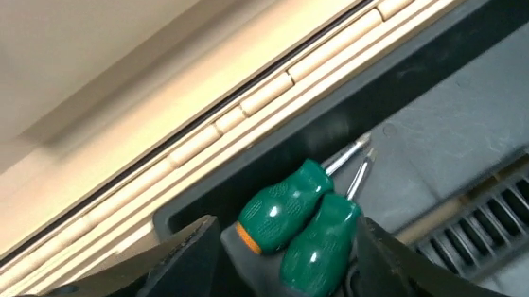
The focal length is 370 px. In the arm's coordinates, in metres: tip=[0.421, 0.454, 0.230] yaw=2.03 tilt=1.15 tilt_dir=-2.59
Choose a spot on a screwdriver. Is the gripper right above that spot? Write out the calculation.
Screwdriver: pixel (316, 258)
Spot straight below the gripper: (311, 239)
Gap right in the picture ≈ 0.004 m
Gap up in the picture ≈ -0.011 m
Picture right, in the arm's axes = (cos(yaw), sin(yaw)) = (cos(2.03), sin(2.03)) = (-0.443, 0.896)
Picture up, in the arm's axes = (-sin(yaw), cos(yaw)) = (-0.896, -0.443)
Move = gap right × picture right + gap up × picture up = 0.004 × (-0.443, 0.896) + (-0.011) × (-0.896, -0.443) = (0.008, 0.008) m
Goal = tip + move = (0.421, 0.454) + (0.008, 0.008) = (0.429, 0.462) m
Distance to move = √(0.008² + 0.008²) = 0.011 m
Lined up (within 0.02 m)? 0.011 < 0.02, so yes
